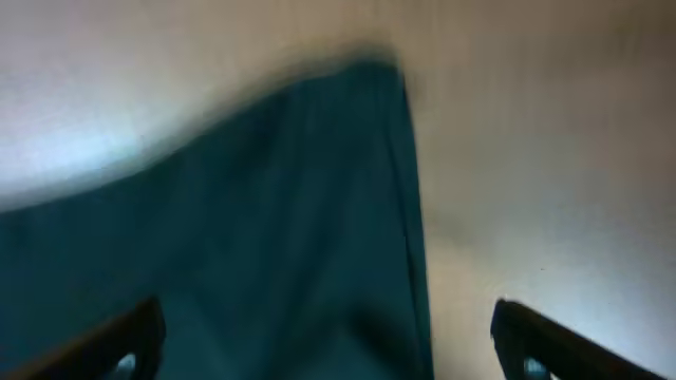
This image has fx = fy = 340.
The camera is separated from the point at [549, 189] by 18.6 centimeters.
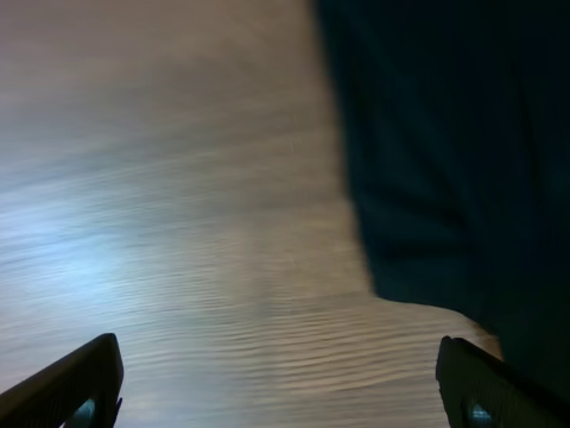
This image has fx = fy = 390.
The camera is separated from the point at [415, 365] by 19.9 centimeters.
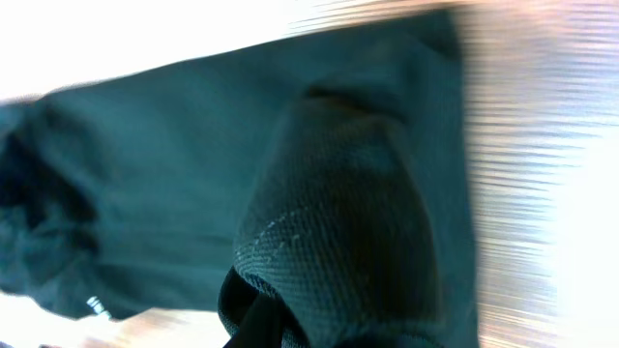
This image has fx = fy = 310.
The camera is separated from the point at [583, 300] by 14.2 centimeters.
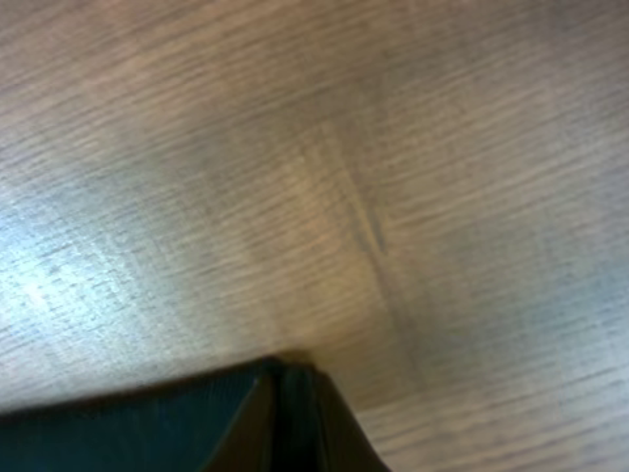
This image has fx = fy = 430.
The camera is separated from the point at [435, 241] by 9.3 centimeters.
